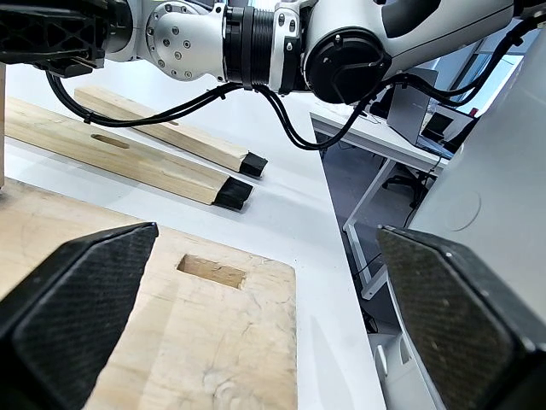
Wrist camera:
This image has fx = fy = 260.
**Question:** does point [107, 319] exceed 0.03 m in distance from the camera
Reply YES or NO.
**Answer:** YES

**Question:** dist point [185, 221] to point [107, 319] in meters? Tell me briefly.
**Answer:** My estimate is 0.16 m.

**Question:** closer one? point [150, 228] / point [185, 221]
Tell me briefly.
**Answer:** Point [150, 228] is closer to the camera.

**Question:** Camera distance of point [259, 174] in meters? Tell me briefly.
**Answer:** The camera is 0.34 m from point [259, 174].

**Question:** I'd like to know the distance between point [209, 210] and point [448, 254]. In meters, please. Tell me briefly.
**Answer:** Around 0.21 m.

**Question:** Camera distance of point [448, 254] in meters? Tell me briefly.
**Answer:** The depth is 0.07 m.

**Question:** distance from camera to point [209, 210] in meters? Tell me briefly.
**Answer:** I'd estimate 0.25 m.

